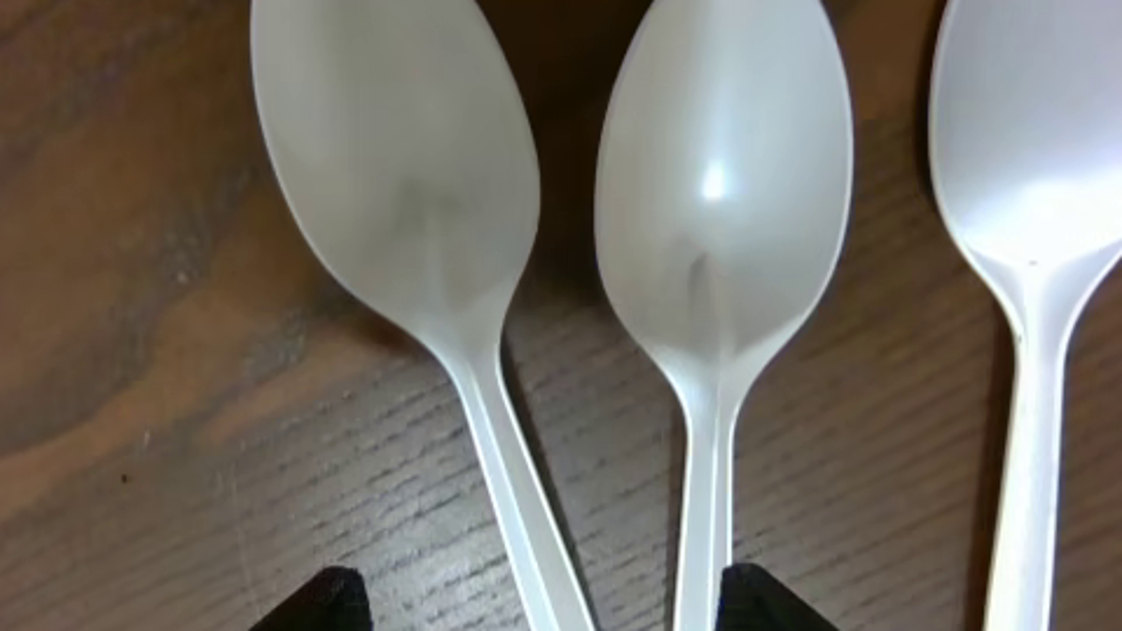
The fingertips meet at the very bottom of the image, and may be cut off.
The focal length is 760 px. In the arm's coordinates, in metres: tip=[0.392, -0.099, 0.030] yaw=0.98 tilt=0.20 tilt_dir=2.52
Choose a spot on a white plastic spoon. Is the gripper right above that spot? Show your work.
White plastic spoon: pixel (389, 103)
Spot straight below the gripper: (529, 491)
Offset right in the picture ≈ -0.022 m
Offset up in the picture ≈ 0.065 m
Picture right, in the arm's axes = (cos(yaw), sin(yaw)) = (cos(0.98), sin(0.98)) = (0.557, 0.830)
Picture up, in the arm's axes = (-sin(yaw), cos(yaw)) = (-0.830, 0.557)
Move = offset right × picture right + offset up × picture up = -0.022 × (0.557, 0.830) + 0.065 × (-0.830, 0.557) = (-0.066, 0.018) m
New position = tip + move = (0.392, -0.099) + (-0.066, 0.018) = (0.326, -0.081) m
Distance to move = √((-0.066)² + 0.018²) = 0.068 m
Lined up (within 0.02 m)? 0.068 ≥ 0.02, so no
